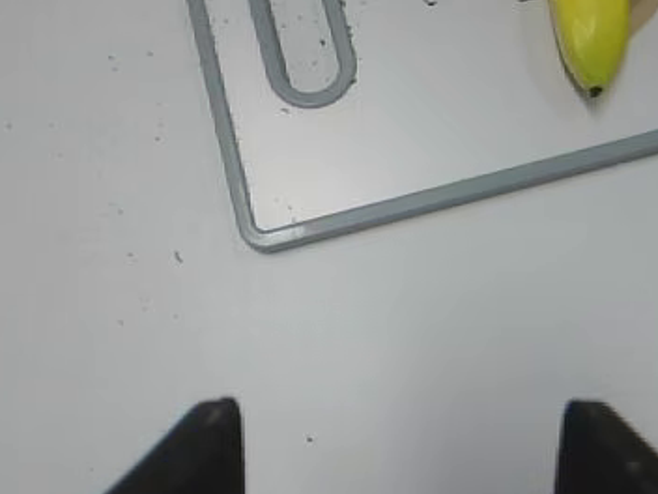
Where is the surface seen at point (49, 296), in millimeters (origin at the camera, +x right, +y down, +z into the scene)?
(-118, 21, 399)

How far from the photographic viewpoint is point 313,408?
0.38 m

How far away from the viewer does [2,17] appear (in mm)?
421

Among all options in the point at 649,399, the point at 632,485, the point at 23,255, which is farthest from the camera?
the point at 23,255

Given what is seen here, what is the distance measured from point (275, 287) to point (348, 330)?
36 millimetres

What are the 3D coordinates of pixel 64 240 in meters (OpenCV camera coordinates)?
(-0.113, -0.003, 0.402)

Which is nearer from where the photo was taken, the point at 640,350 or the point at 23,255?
the point at 640,350

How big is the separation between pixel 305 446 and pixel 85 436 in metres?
0.09

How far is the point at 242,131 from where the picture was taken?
39.8cm

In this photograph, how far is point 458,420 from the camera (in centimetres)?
37.7

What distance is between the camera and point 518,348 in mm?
379

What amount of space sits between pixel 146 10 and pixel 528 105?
0.17 m

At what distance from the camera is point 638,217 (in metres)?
0.38

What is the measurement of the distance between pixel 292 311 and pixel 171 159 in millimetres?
86

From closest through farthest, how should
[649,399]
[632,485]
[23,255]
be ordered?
[632,485], [649,399], [23,255]

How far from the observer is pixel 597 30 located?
364mm

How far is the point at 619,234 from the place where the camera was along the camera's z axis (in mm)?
384

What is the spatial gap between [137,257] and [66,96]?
8.0cm

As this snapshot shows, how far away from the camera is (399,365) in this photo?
38.2cm

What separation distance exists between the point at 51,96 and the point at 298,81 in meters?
0.11

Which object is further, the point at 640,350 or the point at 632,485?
the point at 640,350

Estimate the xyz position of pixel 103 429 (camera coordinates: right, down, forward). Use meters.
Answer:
(-0.092, 0.075, 0.387)

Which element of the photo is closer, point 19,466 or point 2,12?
point 19,466
